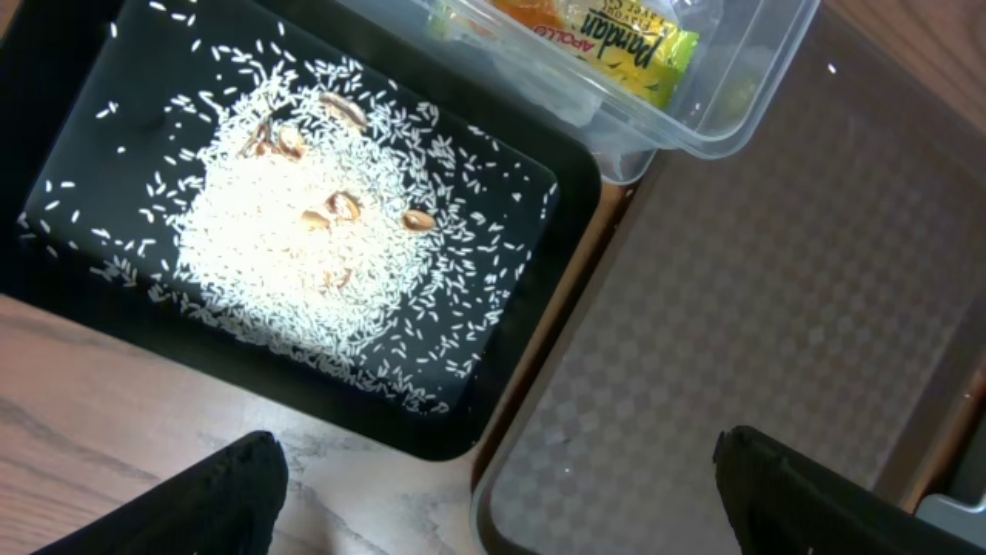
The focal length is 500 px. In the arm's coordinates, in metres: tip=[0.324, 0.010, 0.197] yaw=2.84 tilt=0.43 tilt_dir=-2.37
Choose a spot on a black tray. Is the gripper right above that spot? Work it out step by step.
Black tray: pixel (59, 31)
Where the gripper would land: (418, 308)
Error right in the image ≈ -0.168 m
Error up in the image ≈ 0.135 m
Image right, in the arm's axes = (cos(yaw), sin(yaw)) = (cos(2.84), sin(2.84)) = (-0.955, 0.297)
Image up, in the arm's axes = (-sin(yaw), cos(yaw)) = (-0.297, -0.955)
Move = error right × image right + error up × image up = -0.168 × (-0.955, 0.297) + 0.135 × (-0.297, -0.955) = (0.120, -0.179) m
Target = tip + move = (0.324, 0.010) + (0.120, -0.179) = (0.444, -0.169) m
Distance to move = √(0.120² + (-0.179)²) = 0.216 m
Lined up (within 0.02 m)? 0.216 ≥ 0.02, so no
